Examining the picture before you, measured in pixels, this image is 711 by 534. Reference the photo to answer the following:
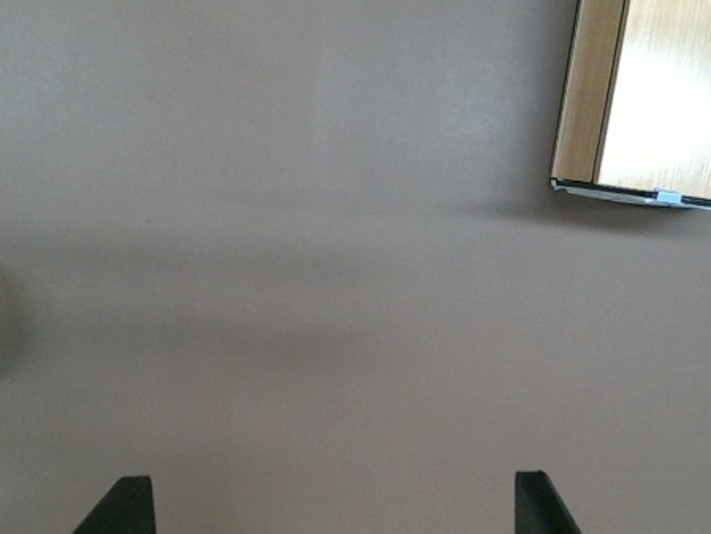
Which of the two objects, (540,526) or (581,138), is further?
(581,138)

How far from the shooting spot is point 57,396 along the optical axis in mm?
709

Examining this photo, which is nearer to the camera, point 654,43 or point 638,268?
point 654,43

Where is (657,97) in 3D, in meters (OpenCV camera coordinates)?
(0.234, -0.131, 0.458)

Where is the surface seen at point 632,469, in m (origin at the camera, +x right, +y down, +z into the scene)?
(0.311, 0.228, 0.672)

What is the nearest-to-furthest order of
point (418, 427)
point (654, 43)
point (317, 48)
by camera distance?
point (654, 43)
point (317, 48)
point (418, 427)

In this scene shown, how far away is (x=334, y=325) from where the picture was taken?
2.204ft

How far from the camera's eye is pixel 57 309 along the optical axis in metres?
0.692

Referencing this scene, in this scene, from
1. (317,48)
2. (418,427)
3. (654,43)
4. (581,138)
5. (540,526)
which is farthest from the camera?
(418,427)

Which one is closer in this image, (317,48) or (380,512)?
(317,48)

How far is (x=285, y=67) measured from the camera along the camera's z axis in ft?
2.070

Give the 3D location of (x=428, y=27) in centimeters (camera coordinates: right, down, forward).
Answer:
(7.4, -24.4, 61.4)

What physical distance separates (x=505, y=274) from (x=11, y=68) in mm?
569

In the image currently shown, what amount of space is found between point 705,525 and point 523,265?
0.369m

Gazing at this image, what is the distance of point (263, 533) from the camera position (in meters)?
0.717

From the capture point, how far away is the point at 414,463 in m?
0.690

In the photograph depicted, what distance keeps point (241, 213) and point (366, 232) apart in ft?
0.445

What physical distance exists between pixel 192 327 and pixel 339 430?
0.200m

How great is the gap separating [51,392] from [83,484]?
0.115 metres

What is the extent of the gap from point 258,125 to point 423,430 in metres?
0.378

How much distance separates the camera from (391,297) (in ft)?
2.172

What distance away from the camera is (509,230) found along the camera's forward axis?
2.103ft

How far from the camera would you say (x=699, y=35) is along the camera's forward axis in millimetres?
449
